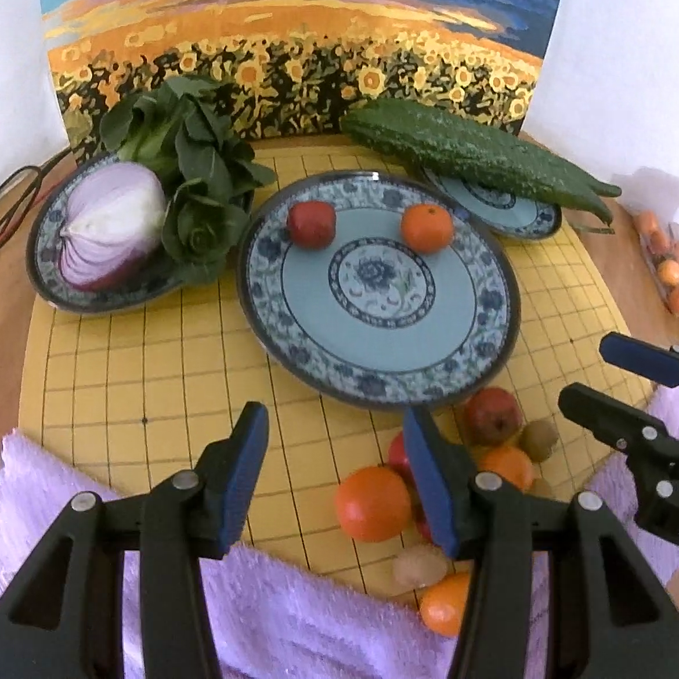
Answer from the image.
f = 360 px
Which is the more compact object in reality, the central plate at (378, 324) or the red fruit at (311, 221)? the red fruit
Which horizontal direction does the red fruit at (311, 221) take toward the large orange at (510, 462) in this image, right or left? right
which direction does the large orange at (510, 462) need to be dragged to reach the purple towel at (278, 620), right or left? left
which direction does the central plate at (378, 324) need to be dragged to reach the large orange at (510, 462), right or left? right
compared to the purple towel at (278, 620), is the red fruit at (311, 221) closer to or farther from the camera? farther
